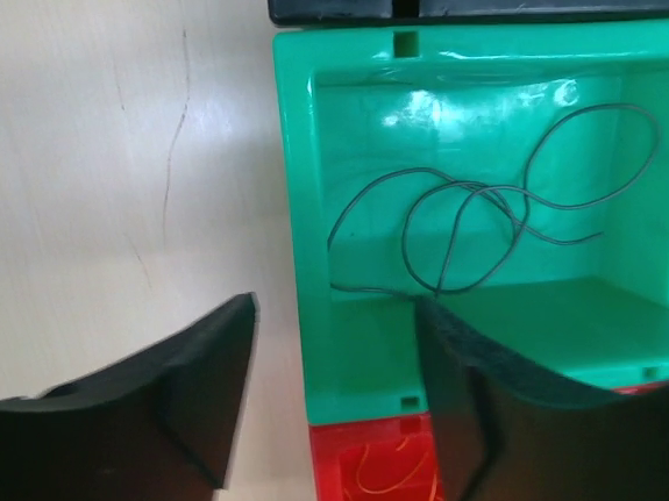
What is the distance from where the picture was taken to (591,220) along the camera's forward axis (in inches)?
8.42

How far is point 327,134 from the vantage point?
7.56 inches

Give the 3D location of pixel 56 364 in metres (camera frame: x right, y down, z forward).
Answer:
(-0.131, 0.054, 0.218)

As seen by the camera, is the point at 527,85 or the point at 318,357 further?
the point at 527,85

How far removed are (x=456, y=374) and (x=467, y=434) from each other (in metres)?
0.01

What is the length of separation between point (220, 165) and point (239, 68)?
4.1 centimetres

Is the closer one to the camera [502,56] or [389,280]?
[502,56]

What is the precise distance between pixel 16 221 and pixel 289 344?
13.0cm

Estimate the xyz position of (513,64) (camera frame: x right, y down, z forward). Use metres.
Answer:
(0.052, -0.053, 0.128)

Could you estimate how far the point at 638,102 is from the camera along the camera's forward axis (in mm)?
188

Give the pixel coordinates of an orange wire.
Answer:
[378,492]

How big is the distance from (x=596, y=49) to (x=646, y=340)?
0.376 feet

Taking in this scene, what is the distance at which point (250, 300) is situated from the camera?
14.4 cm

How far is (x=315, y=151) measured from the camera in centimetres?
12.4

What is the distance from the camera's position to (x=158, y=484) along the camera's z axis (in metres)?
0.08

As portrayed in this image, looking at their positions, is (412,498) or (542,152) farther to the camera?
(412,498)

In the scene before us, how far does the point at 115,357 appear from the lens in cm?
22.0

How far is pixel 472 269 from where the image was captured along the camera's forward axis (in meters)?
0.22

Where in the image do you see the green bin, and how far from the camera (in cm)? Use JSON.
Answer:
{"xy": [298, 224], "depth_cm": 13.0}
